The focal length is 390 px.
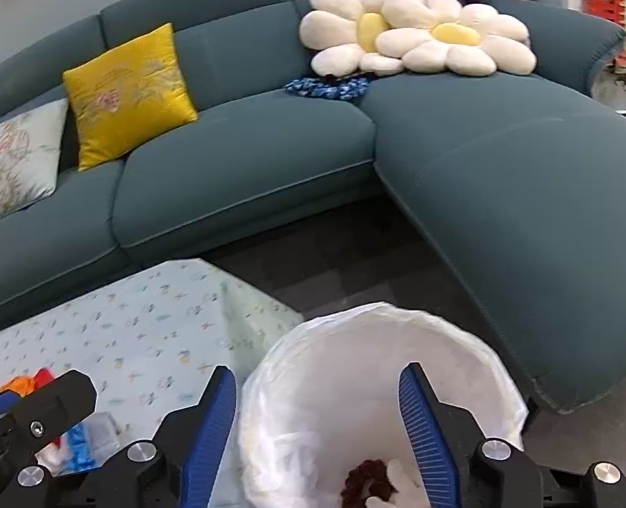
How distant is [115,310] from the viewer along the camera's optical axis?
531 millimetres

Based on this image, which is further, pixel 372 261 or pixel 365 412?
pixel 372 261

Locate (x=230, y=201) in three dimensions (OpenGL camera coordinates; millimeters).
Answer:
(-197, 127, -924)

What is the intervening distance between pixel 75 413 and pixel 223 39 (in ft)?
4.617

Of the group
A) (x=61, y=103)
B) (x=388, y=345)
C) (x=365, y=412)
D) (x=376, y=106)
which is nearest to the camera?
(x=388, y=345)

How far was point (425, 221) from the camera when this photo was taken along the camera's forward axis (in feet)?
2.452

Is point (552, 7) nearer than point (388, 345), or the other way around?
point (388, 345)

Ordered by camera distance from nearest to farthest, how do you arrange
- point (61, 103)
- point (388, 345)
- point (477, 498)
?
1. point (477, 498)
2. point (388, 345)
3. point (61, 103)

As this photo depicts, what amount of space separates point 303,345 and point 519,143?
62.4 centimetres

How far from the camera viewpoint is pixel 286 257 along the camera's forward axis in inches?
47.91

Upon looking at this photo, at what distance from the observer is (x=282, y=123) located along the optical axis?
99.6cm

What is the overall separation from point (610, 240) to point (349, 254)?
78.0cm

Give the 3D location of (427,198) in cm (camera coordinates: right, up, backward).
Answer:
(22.1, 11.0, -73.8)

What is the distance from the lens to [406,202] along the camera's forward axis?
0.818 m

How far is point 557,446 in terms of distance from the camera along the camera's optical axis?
63.8cm

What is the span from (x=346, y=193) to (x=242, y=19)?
81.6 centimetres

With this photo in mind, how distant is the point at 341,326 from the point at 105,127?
3.584ft

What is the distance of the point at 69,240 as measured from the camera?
881mm

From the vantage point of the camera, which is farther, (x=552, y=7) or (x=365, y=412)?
(x=552, y=7)

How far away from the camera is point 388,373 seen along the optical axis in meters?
0.452

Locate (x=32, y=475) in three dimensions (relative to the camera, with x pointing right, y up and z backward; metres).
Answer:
(-0.064, -0.049, -0.061)

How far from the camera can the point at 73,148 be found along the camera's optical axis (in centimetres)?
116.5

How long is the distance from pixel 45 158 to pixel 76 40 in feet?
1.665
